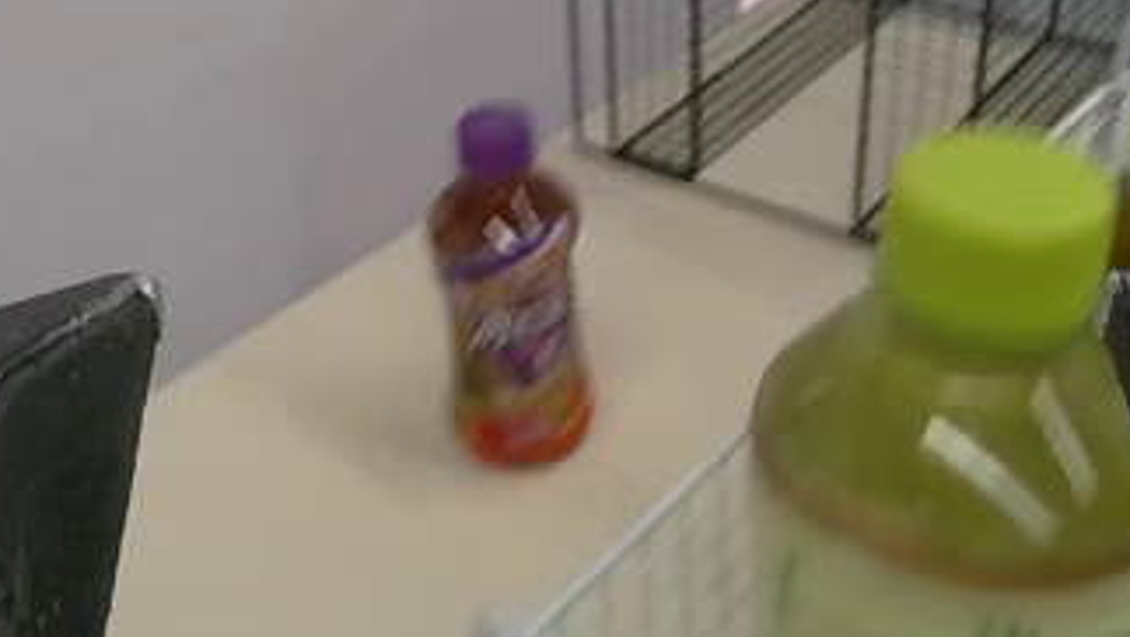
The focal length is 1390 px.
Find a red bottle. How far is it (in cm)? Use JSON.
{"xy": [505, 218], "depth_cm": 52.0}
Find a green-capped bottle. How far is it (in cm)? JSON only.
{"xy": [967, 568], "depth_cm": 18.6}
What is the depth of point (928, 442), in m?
0.19
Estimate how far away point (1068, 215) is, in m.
0.18
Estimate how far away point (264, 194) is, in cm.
87.5
